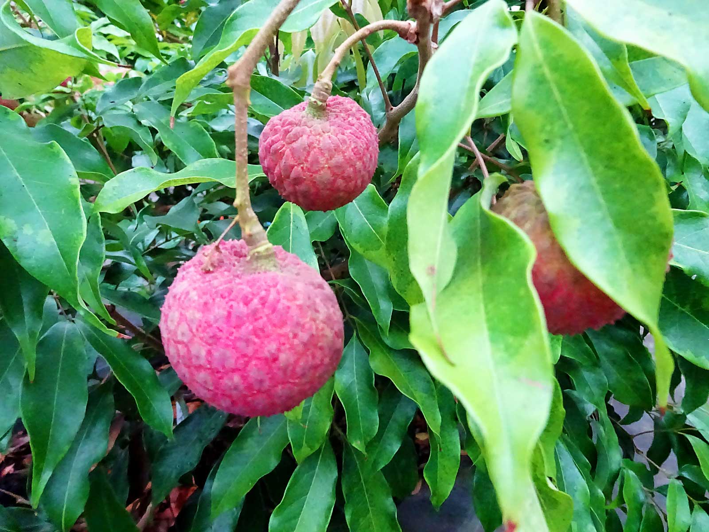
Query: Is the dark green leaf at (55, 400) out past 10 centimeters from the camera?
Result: Yes
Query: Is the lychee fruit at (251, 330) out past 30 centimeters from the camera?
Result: No
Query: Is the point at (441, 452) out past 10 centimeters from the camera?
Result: Yes
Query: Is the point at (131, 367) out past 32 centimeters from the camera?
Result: No
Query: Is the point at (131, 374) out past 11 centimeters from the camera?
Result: Yes
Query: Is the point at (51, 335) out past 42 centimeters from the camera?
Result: No
